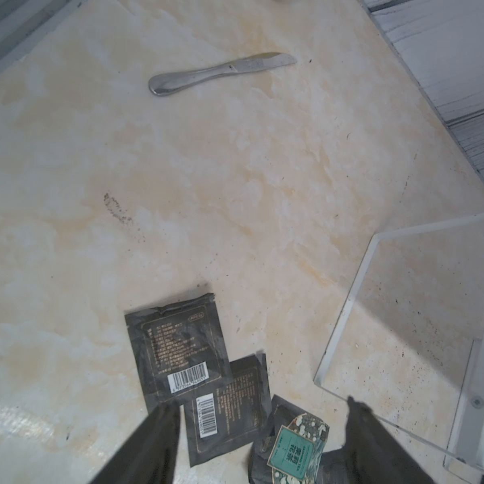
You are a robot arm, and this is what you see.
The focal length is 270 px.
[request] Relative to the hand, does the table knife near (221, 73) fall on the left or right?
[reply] Confirmed: left.
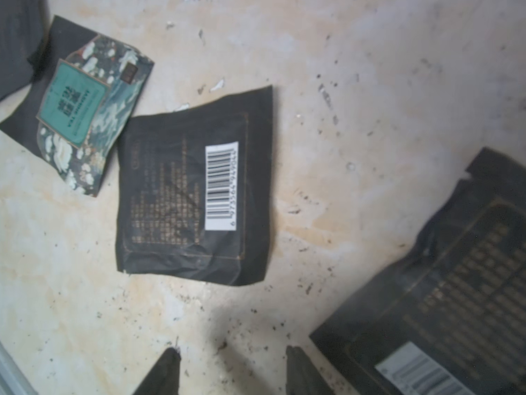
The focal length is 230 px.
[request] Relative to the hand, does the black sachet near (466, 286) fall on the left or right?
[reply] Confirmed: right.
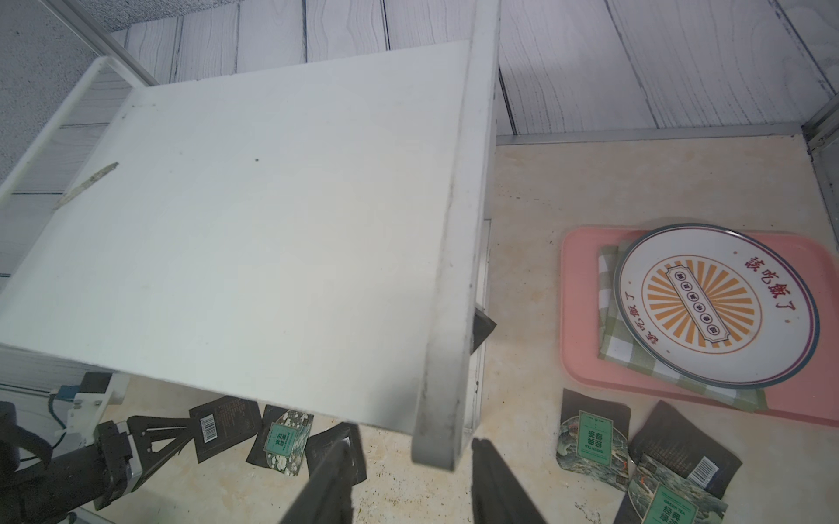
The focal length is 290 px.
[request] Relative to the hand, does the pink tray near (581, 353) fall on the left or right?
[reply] Confirmed: right.
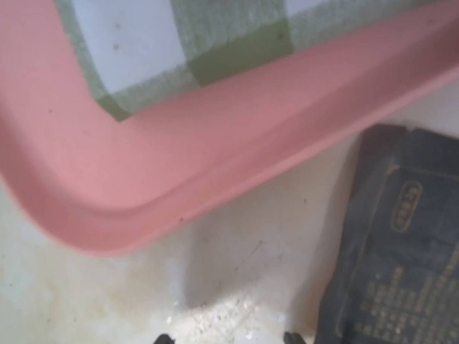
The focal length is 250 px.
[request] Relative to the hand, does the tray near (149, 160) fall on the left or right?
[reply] Confirmed: left.
